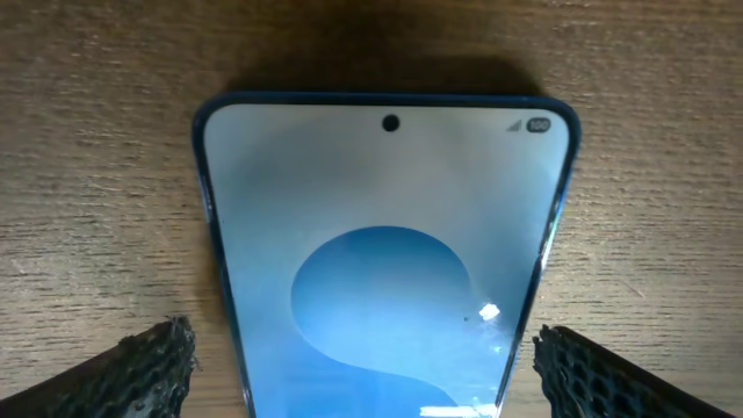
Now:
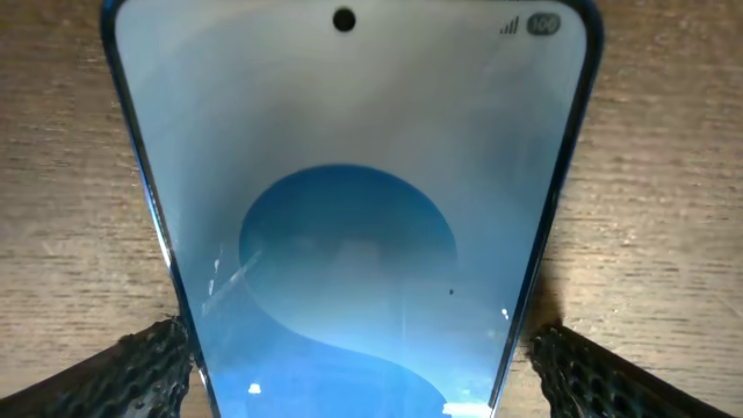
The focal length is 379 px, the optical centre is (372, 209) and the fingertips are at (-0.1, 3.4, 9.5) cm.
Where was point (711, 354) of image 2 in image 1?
[623, 330]
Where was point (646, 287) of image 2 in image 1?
[565, 275]
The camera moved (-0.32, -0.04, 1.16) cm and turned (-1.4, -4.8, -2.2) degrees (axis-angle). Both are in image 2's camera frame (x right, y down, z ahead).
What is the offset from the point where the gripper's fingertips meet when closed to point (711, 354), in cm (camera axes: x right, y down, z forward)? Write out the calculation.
In image 1: (623, 330)
Lens distortion: small
Corrected for the turn = (623, 330) rotated by (1.4, 4.8, 2.2) degrees = (664, 338)
Shift in x = 664 - 711 = -47 px
Pixels from centre = 664 - 372 = 292 px
Depth = (focal length * move right - pixels from centre * move ahead) / shift = (379 * (-0.32) - 292 * 1.16) / (-47) = (-121.28 - 338.72) / (-47) = -460 / (-47) = 9.8 cm
Right of the camera: about 8.9 cm
Down from the camera: about 3.8 cm
Offset = (right, down, depth) - fingertips = (8.9, 3.8, 9.8) - (-0.1, 3.4, 9.5) = (9.0, 0.4, 0.3) cm
If I closed now, would that point be between the fingertips? no
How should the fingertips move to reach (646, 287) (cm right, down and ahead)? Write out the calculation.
In image 1: (565, 275)
Lens distortion: small
Corrected for the turn = (565, 275) rotated by (1.4, 4.8, 2.2) degrees = (603, 277)
Shift in x = 603 - 646 = -43 px
Pixels from centre = 603 - 372 = 231 px
Depth = (focal length * move right - pixels from centre * move ahead) / shift = (379 * (-0.32) - 231 * 1.16) / (-43) = (-121.28 - 267.96) / (-43) = -389.24 / (-43) = 9.1 cm
Right of the camera = (x - centre x) * depth / focal length = (646 - 372) * 9.1 / 379 = 6.6 cm
Down from the camera = (y - centre y) * depth / focal length = (287 - 209) * 9.1 / 379 = 1.9 cm
Offset = (right, down, depth) - fingertips = (6.6, 1.9, 9.1) - (-0.1, 3.4, 9.5) = (6.7, -1.5, -0.4) cm
If I closed now, would that point be between the fingertips? no
